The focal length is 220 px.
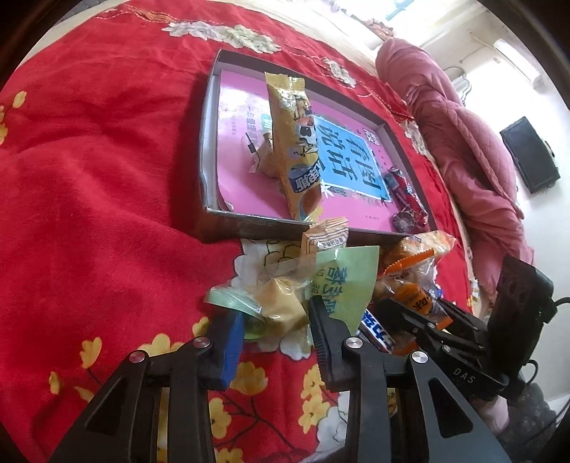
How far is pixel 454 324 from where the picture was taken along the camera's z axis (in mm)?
160

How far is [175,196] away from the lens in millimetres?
129

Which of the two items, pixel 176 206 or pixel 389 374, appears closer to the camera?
pixel 389 374

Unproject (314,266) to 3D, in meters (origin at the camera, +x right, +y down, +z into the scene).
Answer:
(0.017, 0.012, 0.112)

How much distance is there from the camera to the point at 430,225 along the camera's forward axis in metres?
0.265

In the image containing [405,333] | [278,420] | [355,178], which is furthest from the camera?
[355,178]

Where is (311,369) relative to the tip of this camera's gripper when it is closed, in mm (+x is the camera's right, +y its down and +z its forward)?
(21, 52, 2)

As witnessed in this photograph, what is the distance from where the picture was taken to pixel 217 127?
6.41 inches

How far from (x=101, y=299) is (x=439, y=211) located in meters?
0.538

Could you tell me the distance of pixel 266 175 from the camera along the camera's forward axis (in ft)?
0.552

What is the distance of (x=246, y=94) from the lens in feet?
0.658

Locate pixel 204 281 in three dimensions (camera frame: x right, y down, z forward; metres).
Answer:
(-0.043, 0.021, 0.117)

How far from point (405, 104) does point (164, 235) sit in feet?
2.137

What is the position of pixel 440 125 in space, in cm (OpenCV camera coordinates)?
(57.4, -42.8, 54.8)

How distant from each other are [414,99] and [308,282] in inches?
33.70

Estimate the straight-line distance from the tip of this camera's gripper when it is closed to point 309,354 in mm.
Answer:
47

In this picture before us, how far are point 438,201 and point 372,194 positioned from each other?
0.279m

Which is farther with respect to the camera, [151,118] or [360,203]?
[360,203]

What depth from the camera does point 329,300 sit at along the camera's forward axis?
118 mm

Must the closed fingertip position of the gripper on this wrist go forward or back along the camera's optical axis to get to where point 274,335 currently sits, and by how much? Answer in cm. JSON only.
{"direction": "back", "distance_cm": 2.1}

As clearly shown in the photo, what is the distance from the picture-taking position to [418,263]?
16.6 centimetres

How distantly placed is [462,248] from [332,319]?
515 mm

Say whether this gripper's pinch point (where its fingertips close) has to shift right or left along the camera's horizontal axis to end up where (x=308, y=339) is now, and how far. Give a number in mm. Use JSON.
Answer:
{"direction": "right", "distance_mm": 20}

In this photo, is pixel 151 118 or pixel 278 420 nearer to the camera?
pixel 278 420

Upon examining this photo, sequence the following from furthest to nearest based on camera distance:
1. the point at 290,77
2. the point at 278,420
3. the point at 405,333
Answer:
1. the point at 405,333
2. the point at 290,77
3. the point at 278,420

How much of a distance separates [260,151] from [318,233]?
0.278 ft

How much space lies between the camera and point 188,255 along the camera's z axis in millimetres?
112
